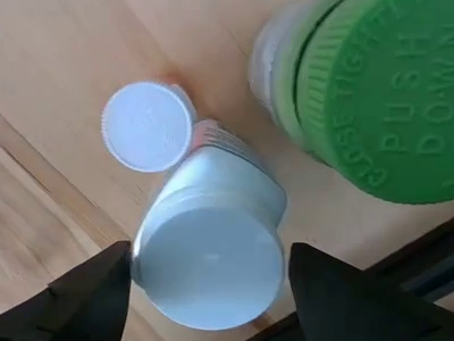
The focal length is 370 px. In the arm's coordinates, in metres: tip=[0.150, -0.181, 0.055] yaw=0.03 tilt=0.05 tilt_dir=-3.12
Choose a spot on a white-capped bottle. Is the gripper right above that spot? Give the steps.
White-capped bottle: at (210, 256)
Going straight down, the gripper lands at: (218, 260)
Offset right in the image ≈ -0.002 m
Offset up in the image ≈ 0.006 m
Image right, in the arm's axes = (cos(yaw), sin(yaw)) = (cos(0.03), sin(0.03)) = (1.000, 0.030)
Image up, in the arm's axes = (-sin(yaw), cos(yaw)) = (-0.030, 1.000)
Move = offset right × image right + offset up × image up = -0.002 × (1.000, 0.030) + 0.006 × (-0.030, 1.000) = (-0.002, 0.006) m
Target = tip + move = (0.150, -0.181) + (-0.002, 0.006) = (0.148, -0.175) m
Length of the move = √((-0.002)² + 0.006²) = 0.006 m
Lined up (within 0.02 m)? 0.006 < 0.02, so yes
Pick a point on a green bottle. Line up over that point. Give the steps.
Green bottle: at (409, 84)
Going straight down, the gripper lands at: (218, 260)
Offset right in the image ≈ 0.034 m
Offset up in the image ≈ 0.052 m
Image right, in the arm's axes = (cos(yaw), sin(yaw)) = (cos(0.03), sin(0.03)) = (1.000, 0.030)
Image up, in the arm's axes = (-sin(yaw), cos(yaw)) = (-0.030, 1.000)
Move = offset right × image right + offset up × image up = 0.034 × (1.000, 0.030) + 0.052 × (-0.030, 1.000) = (0.032, 0.053) m
Target = tip + move = (0.150, -0.181) + (0.032, 0.053) = (0.182, -0.128) m
Length of the move = √(0.032² + 0.053²) = 0.062 m
Lined up before the move (within 0.02 m)? 0.062 ≥ 0.02, so no
